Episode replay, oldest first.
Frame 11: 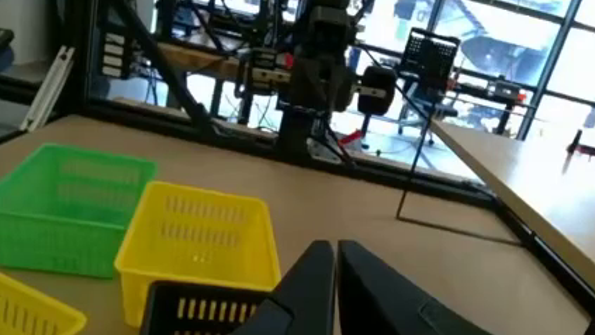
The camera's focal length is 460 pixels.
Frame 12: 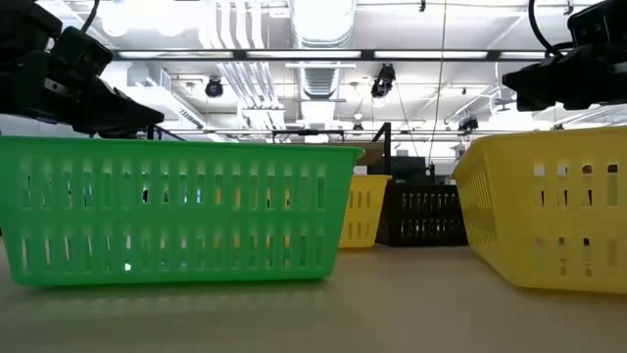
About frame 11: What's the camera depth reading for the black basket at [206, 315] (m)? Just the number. 0.312
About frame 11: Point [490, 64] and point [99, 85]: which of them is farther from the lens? point [490, 64]
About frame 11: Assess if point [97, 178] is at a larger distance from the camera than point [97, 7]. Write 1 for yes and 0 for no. 0
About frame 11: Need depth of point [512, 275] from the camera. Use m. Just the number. 0.571
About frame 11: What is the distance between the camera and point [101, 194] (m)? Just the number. 0.492
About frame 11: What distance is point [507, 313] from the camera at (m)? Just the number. 0.483
